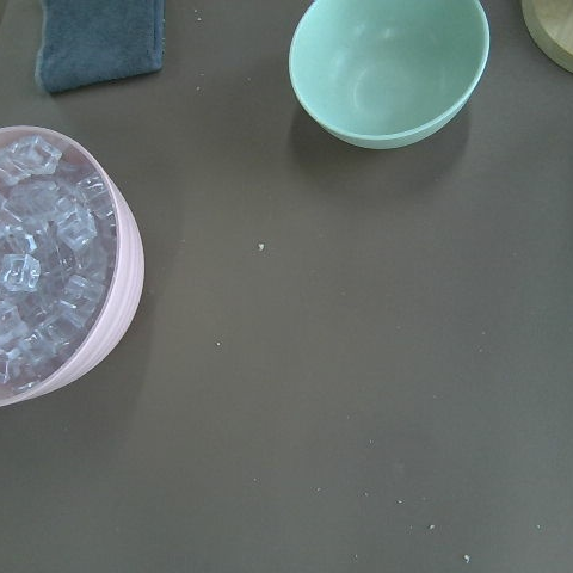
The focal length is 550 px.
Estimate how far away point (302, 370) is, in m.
0.40
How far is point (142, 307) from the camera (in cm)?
44.8
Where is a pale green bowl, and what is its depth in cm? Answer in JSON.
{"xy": [382, 71], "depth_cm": 42.0}
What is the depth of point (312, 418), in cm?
39.3
